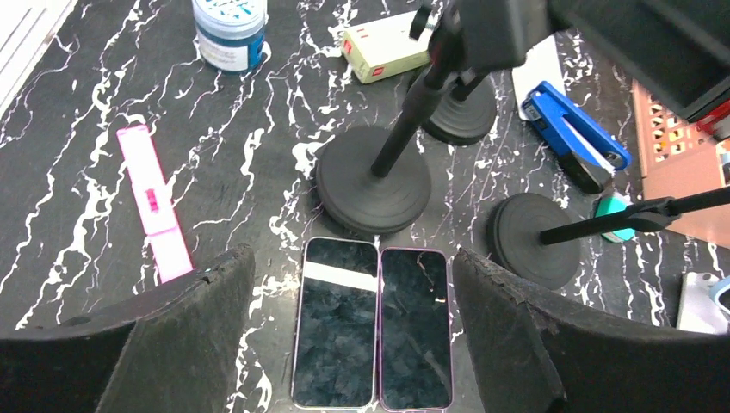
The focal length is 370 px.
Prompt: In a mirror-image copy of this picture, where would the phone at (333, 372) be relative to the blue stapler at (591, 155): left or right?
Response: Right

Prompt: Which way in the image would the blue stapler at (591, 155) need to slide to cover the phone at (333, 372), left or right?
Response: Left

Prompt: If this photo were flipped upside down, would the blue stapler at (591, 155) appear above the phone at (333, 372)?
Response: No

Prompt: Were the photo reflected across its vertical midline, where would the stand at (533, 237) end up, left or right?
Response: Left

